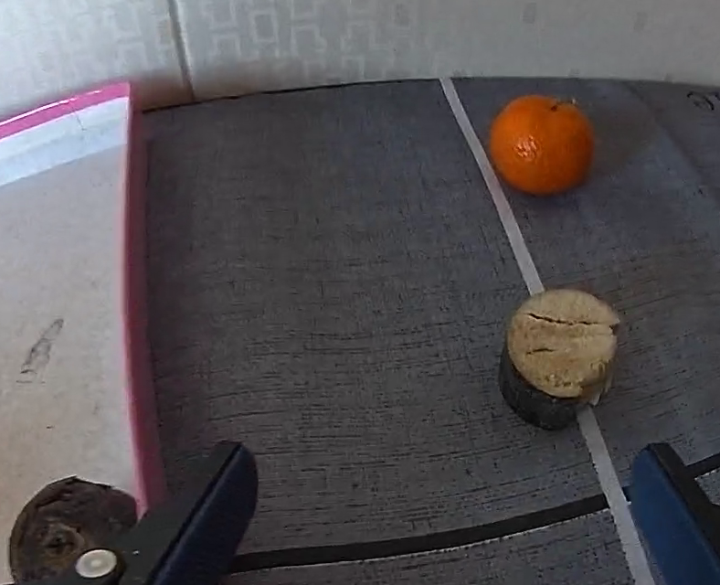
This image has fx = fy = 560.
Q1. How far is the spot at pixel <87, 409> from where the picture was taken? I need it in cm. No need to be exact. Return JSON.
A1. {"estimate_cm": 16}

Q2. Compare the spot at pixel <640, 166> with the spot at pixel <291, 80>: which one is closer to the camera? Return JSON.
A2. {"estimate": "spot at pixel <640, 166>"}

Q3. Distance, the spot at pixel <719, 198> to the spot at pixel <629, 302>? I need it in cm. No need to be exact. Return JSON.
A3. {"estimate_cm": 8}

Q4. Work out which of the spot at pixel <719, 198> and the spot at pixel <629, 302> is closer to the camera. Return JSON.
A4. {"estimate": "spot at pixel <629, 302>"}

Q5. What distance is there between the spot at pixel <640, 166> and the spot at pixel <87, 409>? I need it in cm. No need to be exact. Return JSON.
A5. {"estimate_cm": 23}

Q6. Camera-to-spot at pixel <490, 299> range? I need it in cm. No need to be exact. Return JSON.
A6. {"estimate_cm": 17}

